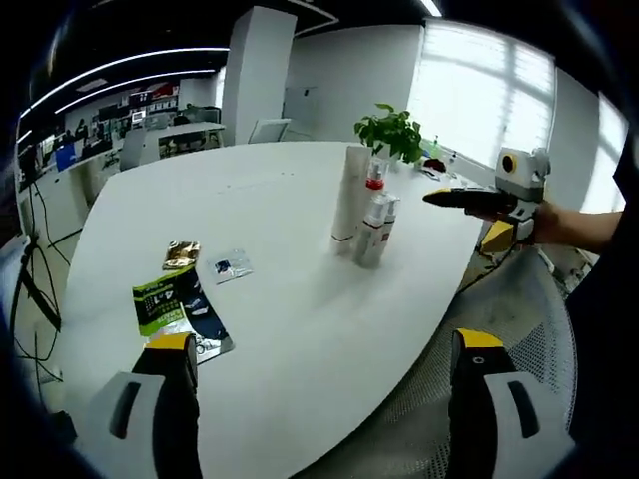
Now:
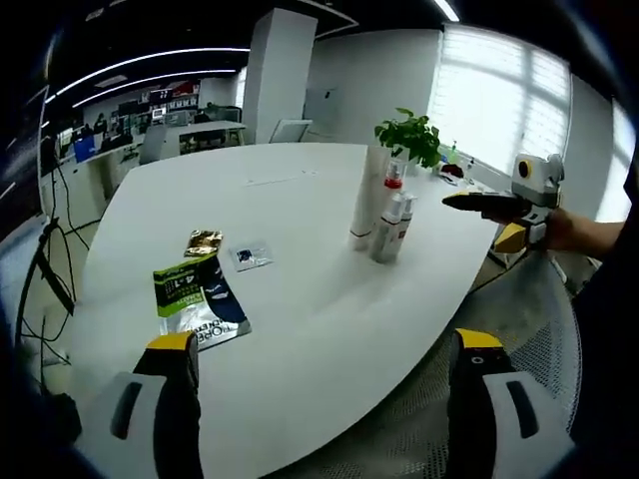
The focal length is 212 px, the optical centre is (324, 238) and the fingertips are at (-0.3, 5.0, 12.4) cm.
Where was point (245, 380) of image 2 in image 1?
[232, 398]
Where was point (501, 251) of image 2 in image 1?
[489, 251]
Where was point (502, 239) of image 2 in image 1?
[489, 238]
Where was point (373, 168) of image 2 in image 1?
[354, 169]
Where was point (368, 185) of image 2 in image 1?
[349, 186]
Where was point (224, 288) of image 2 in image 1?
[204, 303]
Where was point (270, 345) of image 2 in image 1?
[254, 361]
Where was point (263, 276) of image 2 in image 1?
[242, 288]
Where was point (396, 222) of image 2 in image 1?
[379, 224]
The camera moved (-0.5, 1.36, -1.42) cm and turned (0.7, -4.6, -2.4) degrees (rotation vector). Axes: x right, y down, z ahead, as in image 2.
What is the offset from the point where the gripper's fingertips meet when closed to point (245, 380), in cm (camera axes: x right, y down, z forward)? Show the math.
Match in image 1: (232, 398)
Lens distortion: too large to triangulate
Depth by eye ≈ 17.5 cm
Right of the camera ≈ -8.4 cm
Down from the camera ≈ 15.0 cm
Offset = (right, down, depth) - fingertips = (-8.4, 15.0, 17.5) - (-0.3, 5.0, 12.4) = (-8.1, 10.0, 5.1) cm
If I closed now, would that point be between the fingertips? no
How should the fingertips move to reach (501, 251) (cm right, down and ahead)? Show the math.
Match in image 1: (489, 251)
Lens distortion: too large to triangulate
Depth by eye ≈ 15.8 cm
Right of the camera ≈ 18.0 cm
Down from the camera ≈ 1.3 cm
Offset = (right, down, depth) - fingertips = (18.0, 1.3, 15.8) - (-0.3, 5.0, 12.4) = (18.3, -3.7, 3.4) cm
If I closed now, would that point be between the fingertips? no
